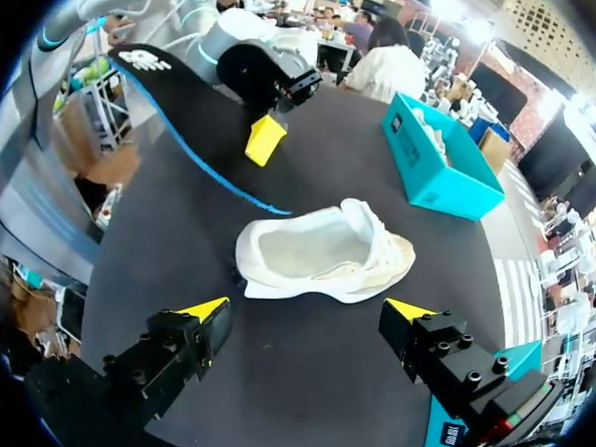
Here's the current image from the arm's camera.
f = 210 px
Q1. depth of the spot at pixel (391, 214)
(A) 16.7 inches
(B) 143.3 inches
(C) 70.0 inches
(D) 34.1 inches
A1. (A) 16.7 inches

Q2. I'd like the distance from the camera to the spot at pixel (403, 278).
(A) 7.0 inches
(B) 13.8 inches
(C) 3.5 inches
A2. (B) 13.8 inches

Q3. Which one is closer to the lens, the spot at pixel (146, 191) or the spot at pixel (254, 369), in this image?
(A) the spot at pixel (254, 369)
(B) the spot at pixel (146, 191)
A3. (A) the spot at pixel (254, 369)

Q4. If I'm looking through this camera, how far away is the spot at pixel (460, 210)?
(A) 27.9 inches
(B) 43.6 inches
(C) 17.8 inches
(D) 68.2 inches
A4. (C) 17.8 inches

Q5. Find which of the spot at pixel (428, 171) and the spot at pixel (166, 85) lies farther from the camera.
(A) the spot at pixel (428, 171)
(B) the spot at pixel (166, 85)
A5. (A) the spot at pixel (428, 171)

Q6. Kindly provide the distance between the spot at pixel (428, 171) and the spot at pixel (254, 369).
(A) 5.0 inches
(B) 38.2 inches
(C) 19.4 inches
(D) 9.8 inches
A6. (C) 19.4 inches

